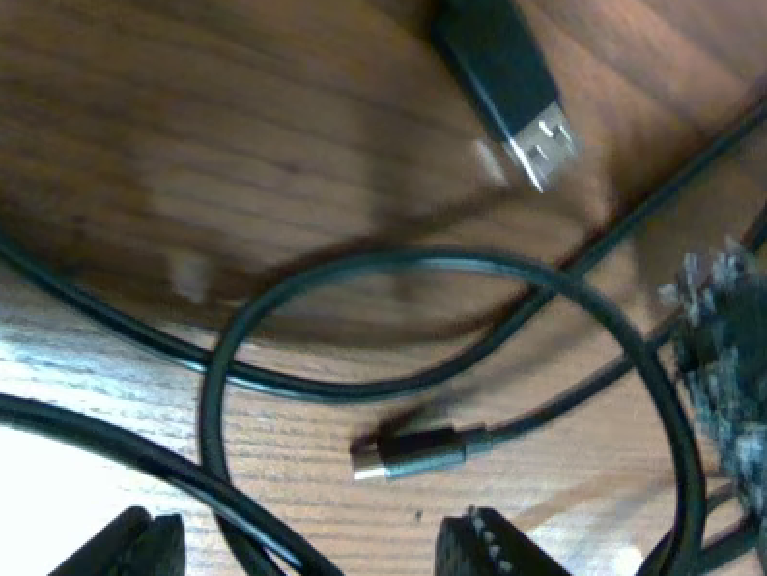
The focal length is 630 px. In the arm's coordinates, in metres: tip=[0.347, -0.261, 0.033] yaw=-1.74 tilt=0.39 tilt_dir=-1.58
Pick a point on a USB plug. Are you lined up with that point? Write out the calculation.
USB plug: at (485, 43)
Where the gripper would land: (232, 415)
Gap right in the image ≈ 0.047 m
Gap up in the image ≈ 0.072 m
Image right, in the arm's axes = (cos(yaw), sin(yaw)) = (cos(-1.74), sin(-1.74)) = (-0.168, -0.986)
Image up, in the arm's axes = (-sin(yaw), cos(yaw)) = (0.986, -0.168)
Move = gap right × image right + gap up × image up = 0.047 × (-0.168, -0.986) + 0.072 × (0.986, -0.168) = (0.063, -0.058) m
New position = tip + move = (0.347, -0.261) + (0.063, -0.058) = (0.410, -0.319) m
Length of the move = √(0.063² + (-0.058)²) = 0.086 m
Lined up (within 0.02 m)? 0.086 ≥ 0.02, so no
